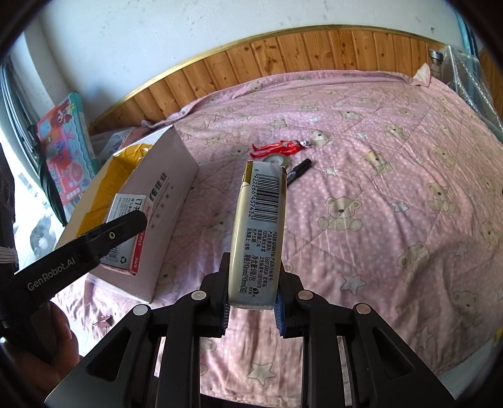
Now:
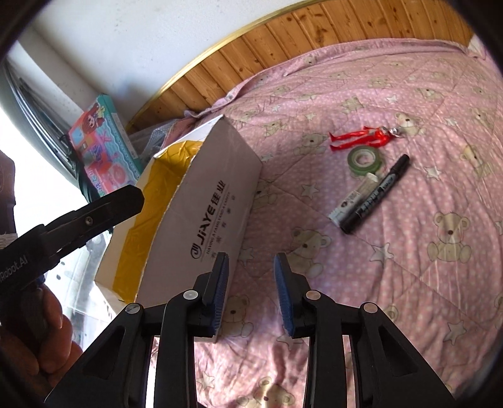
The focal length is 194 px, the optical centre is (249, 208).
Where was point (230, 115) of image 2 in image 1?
[180, 128]
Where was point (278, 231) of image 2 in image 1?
[203, 214]
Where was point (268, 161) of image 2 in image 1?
[203, 166]
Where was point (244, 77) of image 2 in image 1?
[198, 96]
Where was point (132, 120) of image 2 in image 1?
[95, 123]
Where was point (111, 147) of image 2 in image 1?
[73, 144]
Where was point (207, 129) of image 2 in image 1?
[158, 136]
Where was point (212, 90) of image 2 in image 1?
[169, 105]
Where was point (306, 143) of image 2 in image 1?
[234, 153]
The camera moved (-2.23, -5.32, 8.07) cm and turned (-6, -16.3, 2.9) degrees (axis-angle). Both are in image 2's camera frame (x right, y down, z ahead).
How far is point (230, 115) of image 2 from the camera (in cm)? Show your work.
Same point in image 1: (180, 128)
Lens distortion: too large to triangulate
Depth by eye ≈ 54.2 cm
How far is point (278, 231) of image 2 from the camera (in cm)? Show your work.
Same point in image 1: (203, 214)
Lens distortion: small
With the camera's turn undone = (203, 214) rotated by (6, 16.3, -2.9) degrees = (259, 195)
Disparity in y = 195 - 231 = -36 px
Pixels from centre = 195 - 208 = -13 px
Depth = (focal length * move down - pixels from centre * move ahead) / disparity = (194 * (-5.32) - (-13) * 8.07) / (-36) = (-1032.08 - (-104.91)) / (-36) = -927.17 / (-36) = 25.8 cm
